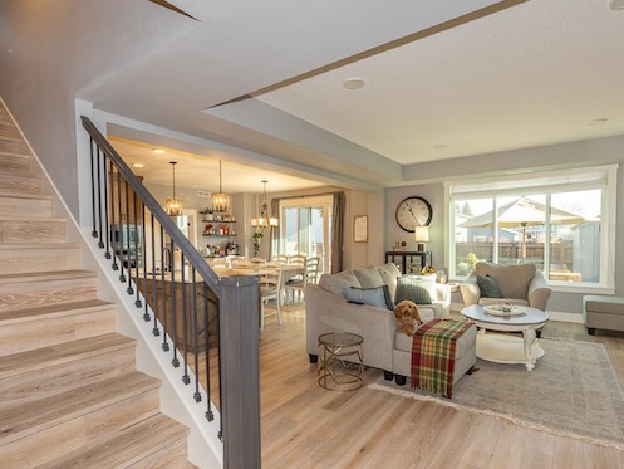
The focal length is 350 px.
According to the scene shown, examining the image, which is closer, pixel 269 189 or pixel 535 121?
pixel 535 121

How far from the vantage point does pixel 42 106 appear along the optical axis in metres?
2.98

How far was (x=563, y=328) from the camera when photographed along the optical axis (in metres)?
4.77

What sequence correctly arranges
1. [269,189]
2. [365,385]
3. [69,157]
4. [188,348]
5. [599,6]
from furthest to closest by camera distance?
[269,189] > [188,348] > [365,385] > [69,157] > [599,6]

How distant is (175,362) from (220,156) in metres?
2.54

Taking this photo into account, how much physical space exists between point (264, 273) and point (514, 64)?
4205 millimetres

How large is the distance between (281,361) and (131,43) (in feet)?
10.3

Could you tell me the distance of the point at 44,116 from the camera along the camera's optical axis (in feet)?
9.65

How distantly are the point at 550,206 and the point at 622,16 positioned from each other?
4.18m

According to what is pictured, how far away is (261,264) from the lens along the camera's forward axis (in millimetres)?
6442

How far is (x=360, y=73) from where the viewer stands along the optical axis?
2.73 metres

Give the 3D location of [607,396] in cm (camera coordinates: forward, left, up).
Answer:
(280, -248, -135)

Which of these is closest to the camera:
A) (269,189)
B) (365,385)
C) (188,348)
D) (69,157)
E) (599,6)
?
(599,6)

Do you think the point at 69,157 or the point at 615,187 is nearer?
the point at 69,157

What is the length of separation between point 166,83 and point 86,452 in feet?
6.75

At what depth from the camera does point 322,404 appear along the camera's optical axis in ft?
9.66

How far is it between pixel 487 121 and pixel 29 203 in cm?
421

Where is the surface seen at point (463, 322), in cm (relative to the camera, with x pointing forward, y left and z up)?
(343, -152, -87)

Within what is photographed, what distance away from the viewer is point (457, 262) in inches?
250

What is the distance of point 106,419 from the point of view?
1.82 meters

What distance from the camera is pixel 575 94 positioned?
293 cm

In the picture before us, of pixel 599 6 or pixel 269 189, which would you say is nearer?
pixel 599 6

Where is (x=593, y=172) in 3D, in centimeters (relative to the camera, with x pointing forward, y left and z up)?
(488, -419, 92)
